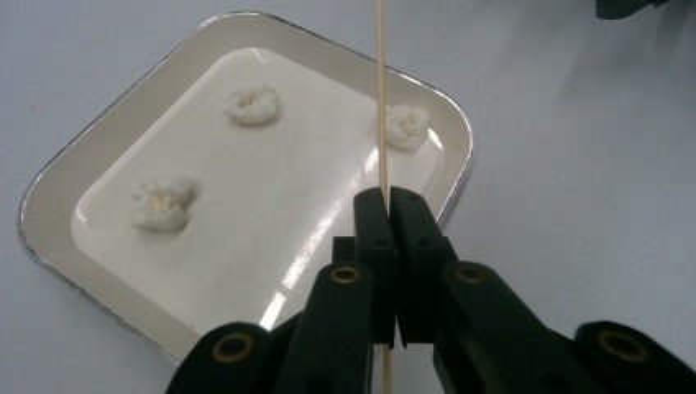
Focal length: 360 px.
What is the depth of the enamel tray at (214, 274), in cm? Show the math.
Actual size ~ 15.1 cm
Edges: (117, 318), (311, 35)
Size in the image = sqrt((311 - 117)**2 + (318 - 35)**2) = 343 px
Depth = focal length * actual size / size in the image = 360 * 15.1 / 343 = 15.8 cm
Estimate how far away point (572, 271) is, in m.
0.15
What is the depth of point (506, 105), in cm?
18.7
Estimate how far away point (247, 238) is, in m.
0.15
